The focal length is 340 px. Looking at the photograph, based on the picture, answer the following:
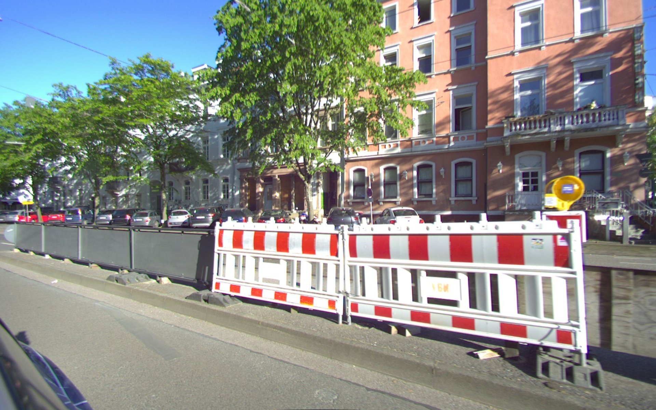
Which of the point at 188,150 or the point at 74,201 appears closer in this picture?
the point at 188,150

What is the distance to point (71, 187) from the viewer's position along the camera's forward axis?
46.2 m

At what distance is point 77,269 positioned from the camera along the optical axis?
23.5ft

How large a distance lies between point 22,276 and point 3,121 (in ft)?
128

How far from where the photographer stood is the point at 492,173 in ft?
60.5

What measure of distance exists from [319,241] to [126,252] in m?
10.3

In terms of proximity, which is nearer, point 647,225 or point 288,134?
point 647,225

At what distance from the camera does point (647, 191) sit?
15158 millimetres

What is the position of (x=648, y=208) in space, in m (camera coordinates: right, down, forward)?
(14.45, 0.19, 15.13)

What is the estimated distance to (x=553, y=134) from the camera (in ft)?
53.1

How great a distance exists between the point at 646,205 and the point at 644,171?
8.65 feet

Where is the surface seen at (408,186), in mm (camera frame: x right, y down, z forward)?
(5448, -1070, 21633)

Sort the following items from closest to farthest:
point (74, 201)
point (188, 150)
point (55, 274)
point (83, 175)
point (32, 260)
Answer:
point (55, 274) < point (32, 260) < point (188, 150) < point (83, 175) < point (74, 201)

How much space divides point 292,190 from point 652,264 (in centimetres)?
2480

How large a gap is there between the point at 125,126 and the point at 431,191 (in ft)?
83.5

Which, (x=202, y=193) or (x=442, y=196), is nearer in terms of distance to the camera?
(x=442, y=196)

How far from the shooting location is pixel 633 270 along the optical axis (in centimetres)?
252

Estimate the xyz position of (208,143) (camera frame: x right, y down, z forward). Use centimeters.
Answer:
(-1060, -543, 3170)

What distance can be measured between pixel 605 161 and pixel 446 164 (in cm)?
734

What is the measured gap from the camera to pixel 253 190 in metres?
29.2

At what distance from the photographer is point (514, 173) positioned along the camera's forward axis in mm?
17871

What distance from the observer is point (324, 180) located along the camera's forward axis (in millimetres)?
25915

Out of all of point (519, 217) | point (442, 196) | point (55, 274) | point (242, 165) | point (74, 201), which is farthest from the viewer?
point (74, 201)
